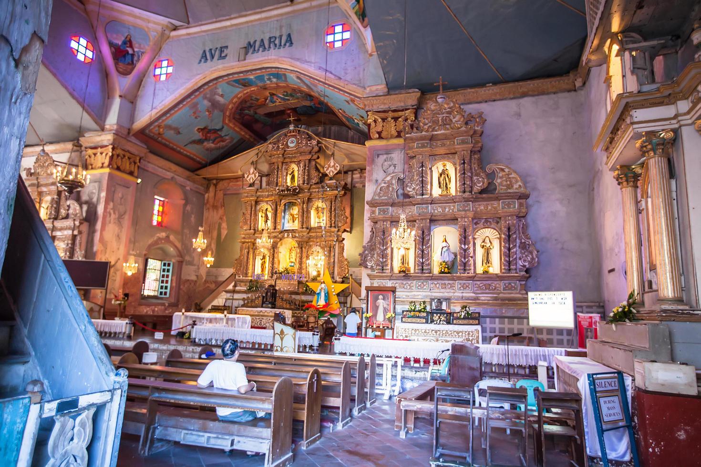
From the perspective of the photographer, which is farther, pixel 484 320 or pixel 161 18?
pixel 161 18

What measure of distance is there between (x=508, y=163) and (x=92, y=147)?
1466 centimetres

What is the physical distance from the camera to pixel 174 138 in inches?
706

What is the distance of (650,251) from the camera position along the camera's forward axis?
5.92m

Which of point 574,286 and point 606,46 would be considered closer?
point 606,46

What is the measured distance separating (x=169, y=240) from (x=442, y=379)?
14.4m

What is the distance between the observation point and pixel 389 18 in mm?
11461

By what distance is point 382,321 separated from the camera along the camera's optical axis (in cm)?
1167

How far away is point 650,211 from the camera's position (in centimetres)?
557

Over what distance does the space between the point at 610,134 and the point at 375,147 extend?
8.14m

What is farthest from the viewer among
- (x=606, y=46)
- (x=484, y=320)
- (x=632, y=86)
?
(x=484, y=320)

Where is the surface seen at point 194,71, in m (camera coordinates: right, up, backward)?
(-5.77, 6.00, -16.41)

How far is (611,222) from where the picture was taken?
9.91 metres

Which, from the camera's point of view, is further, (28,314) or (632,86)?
(632,86)

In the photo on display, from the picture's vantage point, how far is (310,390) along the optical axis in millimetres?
4863

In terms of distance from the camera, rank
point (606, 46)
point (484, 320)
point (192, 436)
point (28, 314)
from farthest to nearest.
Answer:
point (484, 320)
point (606, 46)
point (192, 436)
point (28, 314)

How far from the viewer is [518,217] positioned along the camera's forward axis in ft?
39.6

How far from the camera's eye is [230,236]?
20547 mm

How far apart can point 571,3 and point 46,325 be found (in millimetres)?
11903

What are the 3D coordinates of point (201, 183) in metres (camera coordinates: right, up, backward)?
(-6.95, 2.35, -20.64)

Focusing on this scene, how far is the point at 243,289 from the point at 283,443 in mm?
14439

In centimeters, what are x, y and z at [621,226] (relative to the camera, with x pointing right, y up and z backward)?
(557, 14, -909)

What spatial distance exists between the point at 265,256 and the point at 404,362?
10.6 metres
